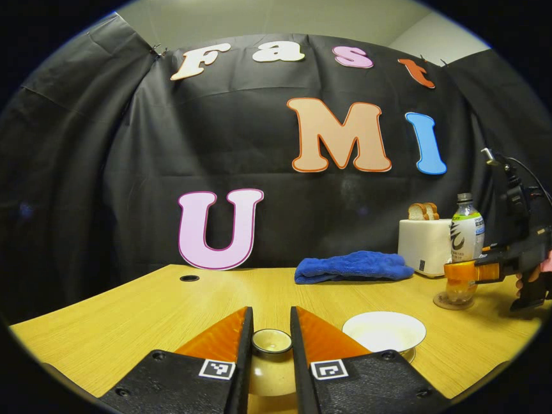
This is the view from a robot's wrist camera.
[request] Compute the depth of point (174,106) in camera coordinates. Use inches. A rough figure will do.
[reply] about 30 inches
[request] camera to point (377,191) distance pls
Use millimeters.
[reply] about 704 millimeters
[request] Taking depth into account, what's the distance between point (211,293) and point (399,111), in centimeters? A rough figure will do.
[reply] about 104 centimeters
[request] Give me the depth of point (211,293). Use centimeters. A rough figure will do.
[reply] about 42 centimeters
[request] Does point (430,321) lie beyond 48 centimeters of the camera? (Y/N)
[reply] N
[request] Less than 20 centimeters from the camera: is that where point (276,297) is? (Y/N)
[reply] N
